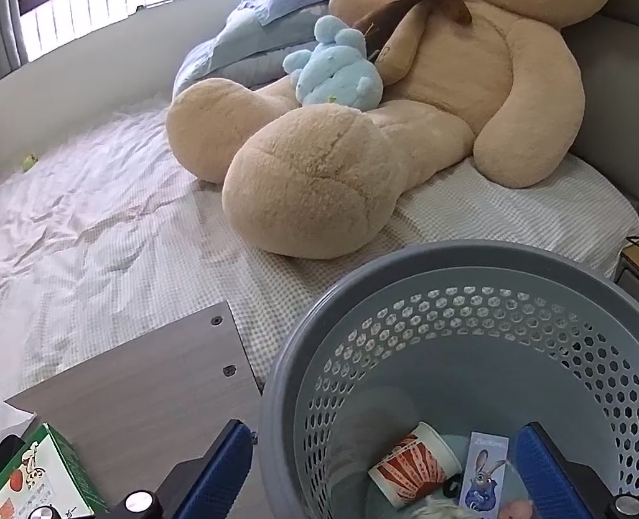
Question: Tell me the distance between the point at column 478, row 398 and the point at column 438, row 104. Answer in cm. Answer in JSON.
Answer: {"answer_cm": 54.6}

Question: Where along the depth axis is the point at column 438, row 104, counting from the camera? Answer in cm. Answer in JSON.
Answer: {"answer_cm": 65.7}

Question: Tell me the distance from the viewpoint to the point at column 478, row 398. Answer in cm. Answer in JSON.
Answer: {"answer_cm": 33.7}

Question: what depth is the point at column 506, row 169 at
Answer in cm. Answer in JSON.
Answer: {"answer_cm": 57.4}

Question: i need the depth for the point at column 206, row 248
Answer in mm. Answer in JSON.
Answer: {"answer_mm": 519}

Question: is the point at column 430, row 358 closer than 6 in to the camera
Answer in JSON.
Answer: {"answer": false}

